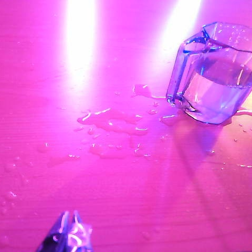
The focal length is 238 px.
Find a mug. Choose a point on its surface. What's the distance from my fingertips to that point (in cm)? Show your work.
Where the fingertips would meet: pixel (70, 222), depth ≈ 9.5 cm
Mug: pixel (214, 73), depth ≈ 26.0 cm
Ahead = object depth − fingertip depth = 26.0 − 9.5 = 16.5 cm
Right of the fingertips ≈ 14.1 cm
Down from the fingertips ≈ -9.5 cm
Distance = √(ahead² + right² + down²) = √(16.5² + 14.1² + (-9.5)²) = 23.7 cm
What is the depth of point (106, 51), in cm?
44.1
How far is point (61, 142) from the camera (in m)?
0.269
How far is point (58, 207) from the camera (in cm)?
21.3
